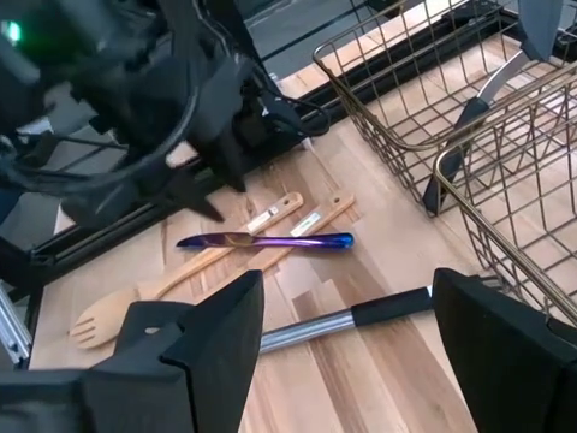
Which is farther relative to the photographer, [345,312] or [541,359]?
[345,312]

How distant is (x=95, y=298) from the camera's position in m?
0.495

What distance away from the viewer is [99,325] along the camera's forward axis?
17.87 inches

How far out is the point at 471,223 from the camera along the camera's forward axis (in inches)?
13.74

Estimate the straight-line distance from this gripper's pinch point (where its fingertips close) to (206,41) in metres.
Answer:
0.204

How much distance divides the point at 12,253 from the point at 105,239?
107 mm

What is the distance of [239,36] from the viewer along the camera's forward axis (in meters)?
0.777

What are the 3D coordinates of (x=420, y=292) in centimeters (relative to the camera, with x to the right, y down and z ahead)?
(10.8, 6.2, 30.9)

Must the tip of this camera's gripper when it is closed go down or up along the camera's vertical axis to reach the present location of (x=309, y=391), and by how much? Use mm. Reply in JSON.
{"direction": "down", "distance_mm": 124}

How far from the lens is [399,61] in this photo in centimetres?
49.8

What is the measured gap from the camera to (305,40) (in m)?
2.629

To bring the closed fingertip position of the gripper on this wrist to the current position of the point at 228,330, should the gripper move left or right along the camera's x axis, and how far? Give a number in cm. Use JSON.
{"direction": "left", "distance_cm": 3.0}

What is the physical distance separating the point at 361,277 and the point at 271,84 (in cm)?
34.6

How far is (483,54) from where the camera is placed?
0.488 m

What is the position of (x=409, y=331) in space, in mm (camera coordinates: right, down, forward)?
(99, 94, 311)

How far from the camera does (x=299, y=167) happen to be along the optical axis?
1.630ft

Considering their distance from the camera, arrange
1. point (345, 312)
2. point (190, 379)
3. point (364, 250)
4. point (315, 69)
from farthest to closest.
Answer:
point (315, 69)
point (364, 250)
point (345, 312)
point (190, 379)

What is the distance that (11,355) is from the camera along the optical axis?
48.2 cm

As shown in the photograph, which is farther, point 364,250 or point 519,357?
point 364,250

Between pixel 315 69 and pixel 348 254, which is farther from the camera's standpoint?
pixel 315 69

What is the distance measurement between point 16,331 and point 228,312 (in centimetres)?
52.7

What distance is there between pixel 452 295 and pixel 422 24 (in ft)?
1.935

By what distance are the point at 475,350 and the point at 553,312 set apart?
249 millimetres

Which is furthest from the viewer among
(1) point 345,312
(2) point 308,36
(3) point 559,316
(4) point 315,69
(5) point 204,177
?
(2) point 308,36

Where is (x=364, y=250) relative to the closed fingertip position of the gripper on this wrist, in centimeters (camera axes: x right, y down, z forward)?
(5.7, 1.5, 27.0)

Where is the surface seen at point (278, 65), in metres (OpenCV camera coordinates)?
(-0.062, -0.990, 2.550)

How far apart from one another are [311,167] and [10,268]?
40.8cm
